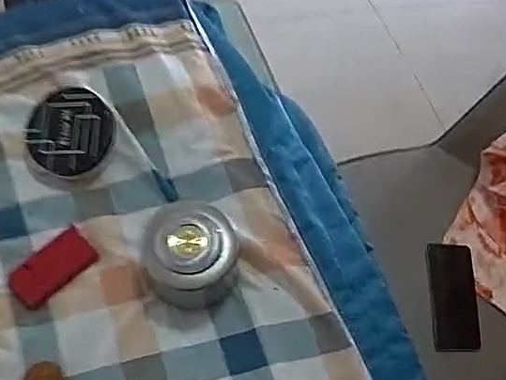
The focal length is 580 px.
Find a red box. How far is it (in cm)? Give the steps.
Position in the image: (53, 277)
Edge pixels: (15, 298), (86, 239)
Span in the image = √((86 − 15)² + (298 − 239)²) = 92 px
Actual span ≈ 6.9 cm
Distance = focal length × actual span / span in the image = 580 × 6.9 / 92 = 43.5 cm
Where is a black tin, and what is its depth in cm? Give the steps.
Position in the image: (70, 134)
Edge pixels: (35, 168), (103, 100)
Span in the image = √((103 − 35)² + (168 − 100)²) = 96 px
Actual span ≈ 7.5 cm
Distance = focal length × actual span / span in the image = 580 × 7.5 / 96 = 45.3 cm
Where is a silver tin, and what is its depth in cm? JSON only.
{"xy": [190, 253], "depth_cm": 39.5}
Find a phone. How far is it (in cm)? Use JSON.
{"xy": [455, 298], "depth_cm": 74.1}
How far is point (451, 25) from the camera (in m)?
1.557
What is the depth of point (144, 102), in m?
0.471
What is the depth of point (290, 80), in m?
1.423
